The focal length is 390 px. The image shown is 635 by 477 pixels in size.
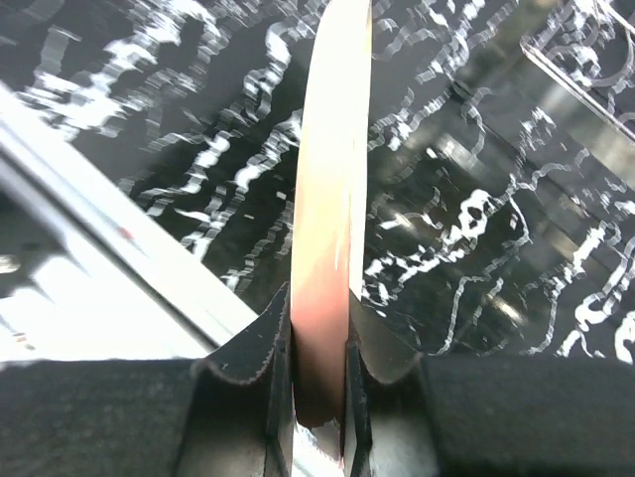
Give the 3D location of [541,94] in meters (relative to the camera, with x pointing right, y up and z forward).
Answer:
(0.203, 0.137, 0.356)

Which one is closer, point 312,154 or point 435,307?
point 312,154

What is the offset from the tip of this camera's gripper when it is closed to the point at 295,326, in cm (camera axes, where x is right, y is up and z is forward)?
(-0.5, -0.2, -4.9)

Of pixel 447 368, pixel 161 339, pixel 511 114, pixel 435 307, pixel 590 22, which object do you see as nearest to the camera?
pixel 447 368

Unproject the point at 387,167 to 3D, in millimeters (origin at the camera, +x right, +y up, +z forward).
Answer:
(55, 63, 325)

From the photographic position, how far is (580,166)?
34.9 cm

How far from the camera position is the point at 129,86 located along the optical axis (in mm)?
309

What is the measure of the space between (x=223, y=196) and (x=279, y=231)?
2.02 inches

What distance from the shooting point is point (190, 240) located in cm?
29.6

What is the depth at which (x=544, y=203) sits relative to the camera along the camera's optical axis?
0.338 meters

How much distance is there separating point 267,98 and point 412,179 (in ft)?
0.453

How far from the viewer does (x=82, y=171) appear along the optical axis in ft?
0.968

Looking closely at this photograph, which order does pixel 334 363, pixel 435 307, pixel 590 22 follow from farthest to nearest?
pixel 590 22
pixel 435 307
pixel 334 363

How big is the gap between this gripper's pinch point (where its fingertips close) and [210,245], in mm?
170

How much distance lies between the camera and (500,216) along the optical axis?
0.331 meters

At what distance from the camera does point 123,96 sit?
0.307 meters

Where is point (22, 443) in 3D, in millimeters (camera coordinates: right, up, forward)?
(-23, -15, 30)

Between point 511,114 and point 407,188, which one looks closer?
point 407,188

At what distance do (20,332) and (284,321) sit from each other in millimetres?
265

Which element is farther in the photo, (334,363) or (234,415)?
(334,363)

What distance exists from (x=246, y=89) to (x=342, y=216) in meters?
0.262

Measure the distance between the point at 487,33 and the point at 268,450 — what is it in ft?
1.344

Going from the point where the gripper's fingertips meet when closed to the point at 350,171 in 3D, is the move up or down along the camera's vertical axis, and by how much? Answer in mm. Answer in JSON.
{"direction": "up", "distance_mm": 38}

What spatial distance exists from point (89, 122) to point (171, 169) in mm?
73

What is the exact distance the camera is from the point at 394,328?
30.3cm

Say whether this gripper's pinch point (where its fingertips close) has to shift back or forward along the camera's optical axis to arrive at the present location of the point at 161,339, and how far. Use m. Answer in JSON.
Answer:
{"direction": "forward", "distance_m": 0.132}

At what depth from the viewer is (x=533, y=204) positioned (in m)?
0.336
